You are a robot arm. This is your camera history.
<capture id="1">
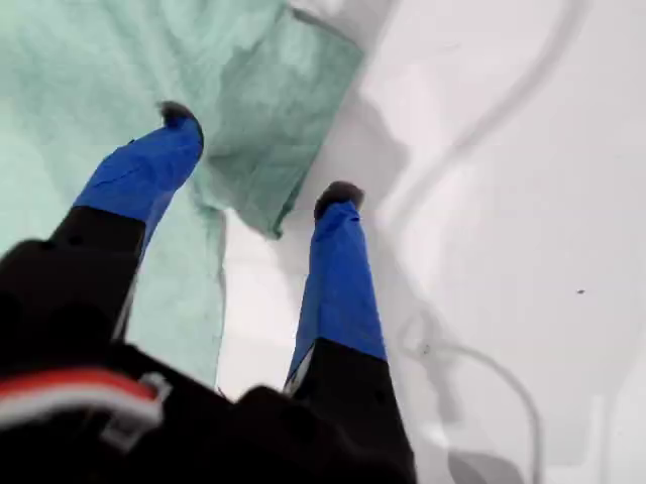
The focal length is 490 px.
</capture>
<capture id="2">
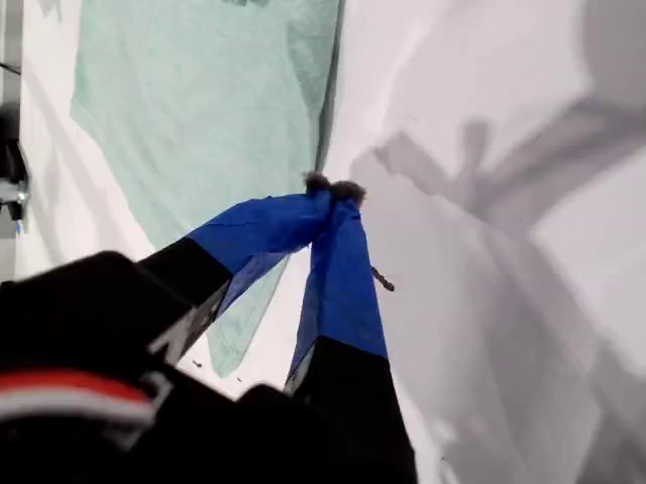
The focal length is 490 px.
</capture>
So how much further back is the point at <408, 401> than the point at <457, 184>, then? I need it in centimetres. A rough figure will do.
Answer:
3
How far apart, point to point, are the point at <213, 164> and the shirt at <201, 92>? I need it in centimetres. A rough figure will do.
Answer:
4
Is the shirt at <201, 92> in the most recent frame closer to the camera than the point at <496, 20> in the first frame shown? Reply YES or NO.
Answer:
NO.
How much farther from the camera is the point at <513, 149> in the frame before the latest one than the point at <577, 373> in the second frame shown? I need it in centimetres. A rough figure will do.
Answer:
8
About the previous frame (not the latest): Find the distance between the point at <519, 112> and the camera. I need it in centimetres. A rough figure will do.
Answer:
22
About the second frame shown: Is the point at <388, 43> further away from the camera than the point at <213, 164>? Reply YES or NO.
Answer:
NO.
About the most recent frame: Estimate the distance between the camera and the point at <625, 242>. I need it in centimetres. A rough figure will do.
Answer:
14
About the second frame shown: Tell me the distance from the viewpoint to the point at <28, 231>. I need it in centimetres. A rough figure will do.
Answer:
55
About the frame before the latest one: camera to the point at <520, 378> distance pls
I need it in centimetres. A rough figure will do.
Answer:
27
